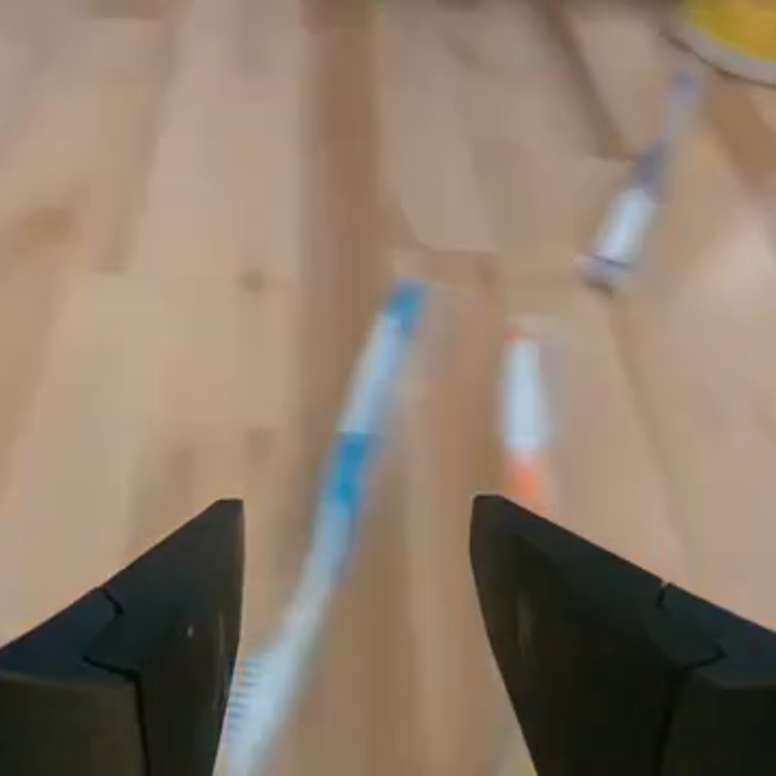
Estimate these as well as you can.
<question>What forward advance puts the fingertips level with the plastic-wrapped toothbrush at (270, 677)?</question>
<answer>4.6 centimeters</answer>
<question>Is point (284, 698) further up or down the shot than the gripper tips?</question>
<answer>down</answer>
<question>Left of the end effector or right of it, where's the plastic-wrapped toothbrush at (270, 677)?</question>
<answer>left</answer>
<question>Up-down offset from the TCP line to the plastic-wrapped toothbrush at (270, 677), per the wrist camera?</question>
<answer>7.4 centimeters down</answer>
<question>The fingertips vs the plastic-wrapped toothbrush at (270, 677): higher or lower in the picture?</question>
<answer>higher</answer>
